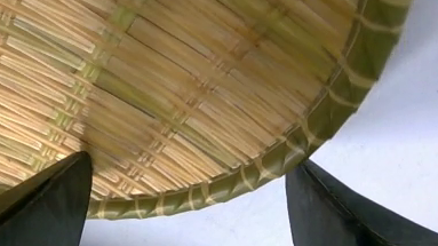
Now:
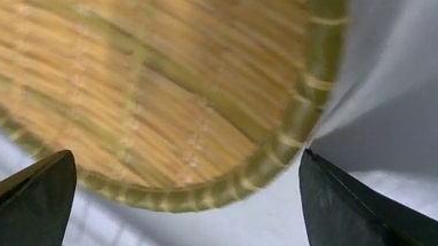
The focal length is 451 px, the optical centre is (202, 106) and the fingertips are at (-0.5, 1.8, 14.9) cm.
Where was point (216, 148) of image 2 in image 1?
[173, 167]
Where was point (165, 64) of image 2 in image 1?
[124, 89]
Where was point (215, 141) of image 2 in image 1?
[173, 161]
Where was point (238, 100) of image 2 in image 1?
[214, 132]
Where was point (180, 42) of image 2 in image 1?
[152, 73]
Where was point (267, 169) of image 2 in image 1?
[236, 190]
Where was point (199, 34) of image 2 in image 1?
[182, 72]
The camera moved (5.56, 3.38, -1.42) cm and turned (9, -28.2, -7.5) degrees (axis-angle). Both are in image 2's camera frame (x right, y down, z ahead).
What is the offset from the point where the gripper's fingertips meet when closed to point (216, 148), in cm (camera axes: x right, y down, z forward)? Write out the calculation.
Same point in image 1: (173, 167)
Lens distortion: small
With the camera's turn undone = (173, 167) rotated by (-9, 28.2, 7.5) degrees = (396, 263)
Disparity in x = 396 - 216 = 180 px
Pixels from centre = 396 - 202 = 194 px
Depth = (focal length × move right - pixels from centre × move ahead) / disparity = (451 × 5.56 - 194 × (-1.42)) / 180 = (2507.56 - (-275.48)) / 180 = 2783.04 / 180 = 15.5 cm
Right of the camera = (x - centre x) × depth / focal length = (216 - 202) × 15.5 / 451 = 0.5 cm
Down from the camera = (y - centre y) × depth / focal length = (148 - 106) × 15.5 / 451 = 1.4 cm
Offset = (right, down, depth) - fingertips = (0.5, 1.4, 15.5) - (-0.5, 1.8, 14.9) = (1.0, -0.4, 0.6) cm
If I closed now, would that point be between the fingertips? maybe
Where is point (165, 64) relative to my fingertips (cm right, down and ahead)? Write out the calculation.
Same point in image 1: (124, 89)
Lens distortion: small
With the camera's turn undone = (124, 89) rotated by (-9, 28.2, 7.5) degrees = (350, 167)
Disparity in x = 350 - 165 = 185 px
Pixels from centre = 350 - 202 = 148 px
Depth = (focal length × move right - pixels from centre × move ahead) / disparity = (451 × 5.56 - 148 × (-1.42)) / 185 = (2507.56 - (-210.16)) / 185 = 2717.72 / 185 = 14.7 cm
Right of the camera = (x - centre x) × depth / focal length = (165 - 202) × 14.7 / 451 = -1.2 cm
Down from the camera = (y - centre y) × depth / focal length = (64 - 106) × 14.7 / 451 = -1.4 cm
Offset = (right, down, depth) - fingertips = (-1.2, -1.4, 14.7) - (-0.5, 1.8, 14.9) = (-0.7, -3.2, -0.2) cm
If I closed now, would that point be between the fingertips? no
